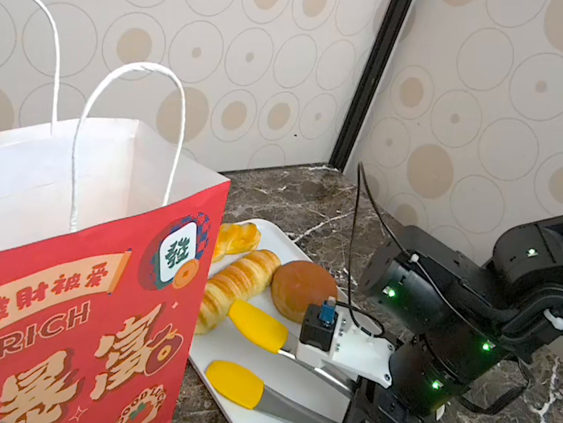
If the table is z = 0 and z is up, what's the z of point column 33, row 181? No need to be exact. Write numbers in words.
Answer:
Twenty-three centimetres.
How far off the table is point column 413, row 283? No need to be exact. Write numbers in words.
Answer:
Twenty-three centimetres.
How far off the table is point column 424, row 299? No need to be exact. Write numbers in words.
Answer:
Twenty-two centimetres.
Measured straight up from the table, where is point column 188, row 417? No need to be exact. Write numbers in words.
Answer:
Zero centimetres.
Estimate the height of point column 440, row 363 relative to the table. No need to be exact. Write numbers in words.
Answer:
Seventeen centimetres.
